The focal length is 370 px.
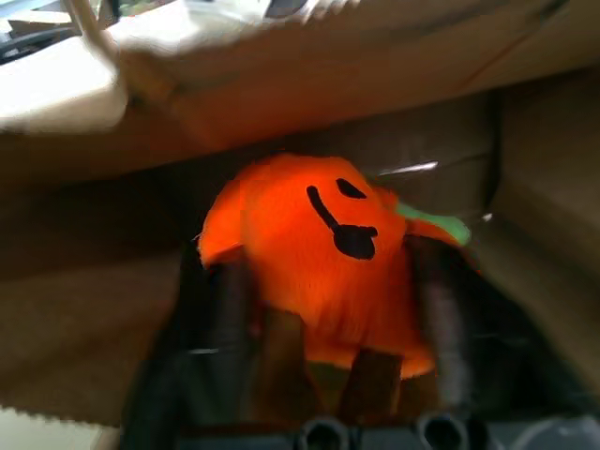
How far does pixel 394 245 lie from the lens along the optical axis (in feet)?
0.33

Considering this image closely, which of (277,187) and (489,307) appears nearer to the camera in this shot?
(489,307)

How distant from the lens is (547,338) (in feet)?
0.22

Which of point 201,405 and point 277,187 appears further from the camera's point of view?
point 277,187

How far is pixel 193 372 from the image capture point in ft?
0.22

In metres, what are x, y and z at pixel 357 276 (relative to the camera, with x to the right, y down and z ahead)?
(0.016, 0.013, 0.093)

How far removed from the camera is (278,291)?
92mm

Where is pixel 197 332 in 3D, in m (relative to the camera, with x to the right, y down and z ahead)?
(-0.019, 0.021, 0.073)

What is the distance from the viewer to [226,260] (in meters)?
0.10

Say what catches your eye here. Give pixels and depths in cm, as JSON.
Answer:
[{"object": "orange plush toy", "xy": [319, 259], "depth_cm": 9.3}]

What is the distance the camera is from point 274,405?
0.245 ft

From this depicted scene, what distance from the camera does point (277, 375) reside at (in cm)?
7.9

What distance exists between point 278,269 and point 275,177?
3.0 cm

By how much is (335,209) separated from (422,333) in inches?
1.49

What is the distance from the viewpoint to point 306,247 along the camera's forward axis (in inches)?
3.72
